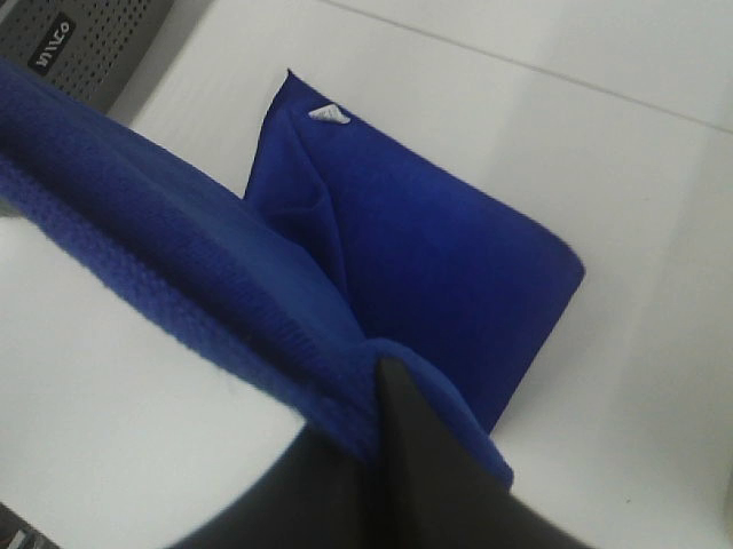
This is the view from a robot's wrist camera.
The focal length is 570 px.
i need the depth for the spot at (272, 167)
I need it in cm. About 55.2 cm
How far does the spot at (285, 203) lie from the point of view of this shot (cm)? About 53.6 cm
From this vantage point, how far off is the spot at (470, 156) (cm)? About 52.9 cm
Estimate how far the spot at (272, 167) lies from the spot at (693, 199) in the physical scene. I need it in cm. About 37.0 cm
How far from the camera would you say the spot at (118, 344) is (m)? About 0.535 m
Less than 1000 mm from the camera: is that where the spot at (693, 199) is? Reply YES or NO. YES
